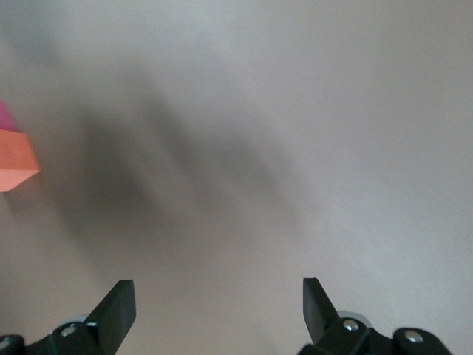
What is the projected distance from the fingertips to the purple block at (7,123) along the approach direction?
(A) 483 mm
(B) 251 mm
(B) 251 mm
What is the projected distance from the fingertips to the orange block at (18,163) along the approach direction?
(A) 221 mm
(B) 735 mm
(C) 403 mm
(A) 221 mm
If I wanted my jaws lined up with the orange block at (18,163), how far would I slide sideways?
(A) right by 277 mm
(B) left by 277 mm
(B) left by 277 mm
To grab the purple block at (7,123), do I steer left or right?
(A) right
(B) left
(B) left
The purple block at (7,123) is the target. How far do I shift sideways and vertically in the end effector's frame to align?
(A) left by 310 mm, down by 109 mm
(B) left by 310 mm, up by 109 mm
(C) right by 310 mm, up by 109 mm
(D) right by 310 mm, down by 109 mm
(B) left by 310 mm, up by 109 mm
